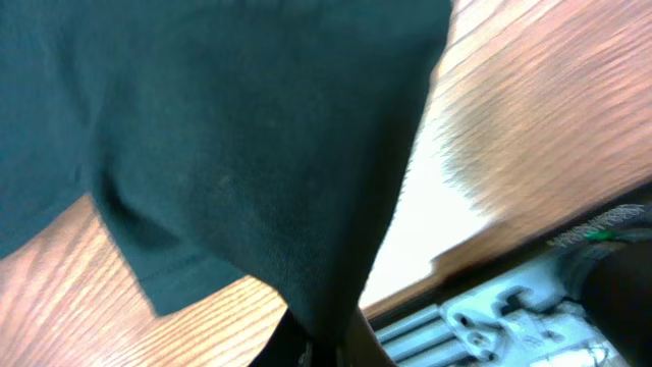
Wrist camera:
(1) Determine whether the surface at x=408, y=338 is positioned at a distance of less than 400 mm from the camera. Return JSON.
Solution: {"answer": true}
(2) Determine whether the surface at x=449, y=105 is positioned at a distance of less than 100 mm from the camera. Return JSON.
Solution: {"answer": false}
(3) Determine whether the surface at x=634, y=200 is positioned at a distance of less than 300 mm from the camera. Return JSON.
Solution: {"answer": true}
